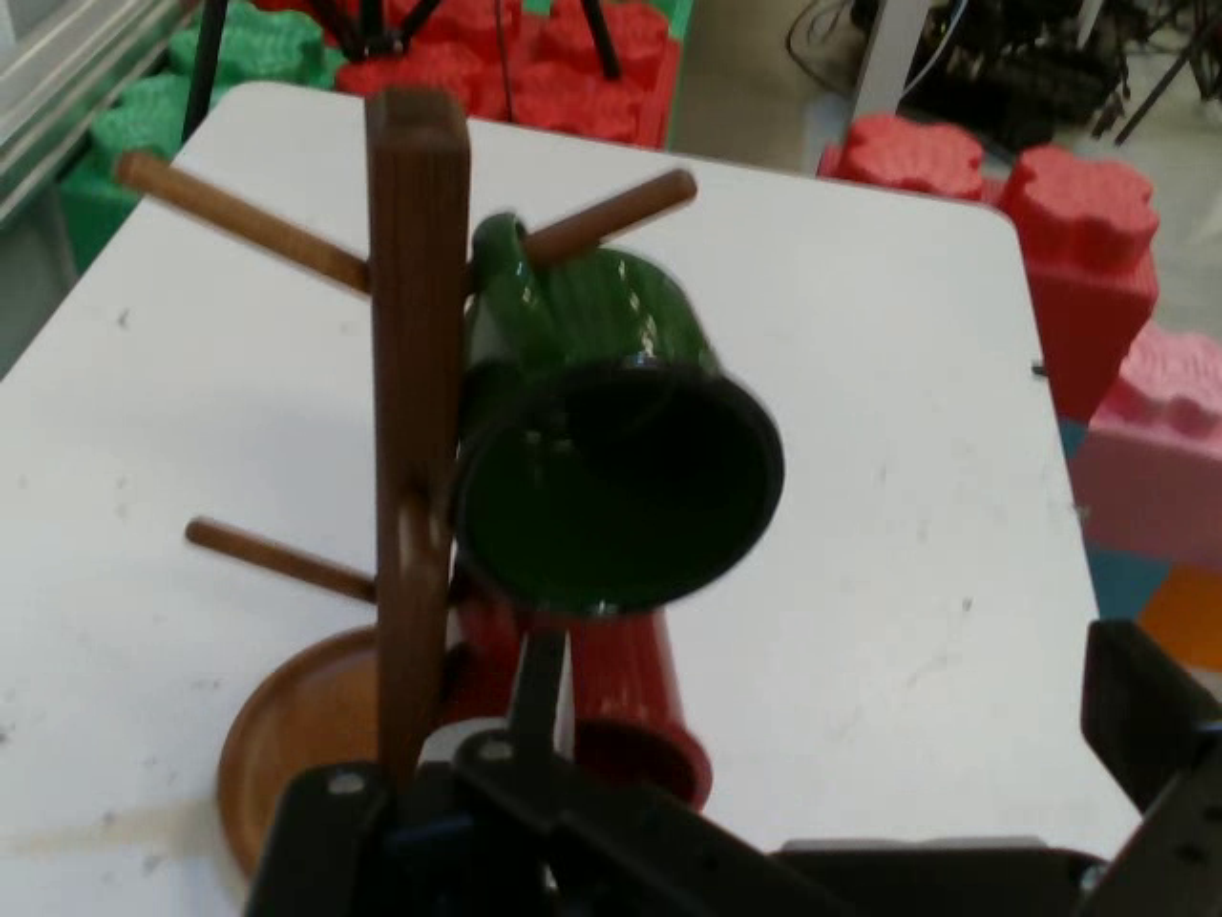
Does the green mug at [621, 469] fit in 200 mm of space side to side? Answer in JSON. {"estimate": true}
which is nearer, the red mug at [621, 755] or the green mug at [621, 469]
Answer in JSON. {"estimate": "green mug"}
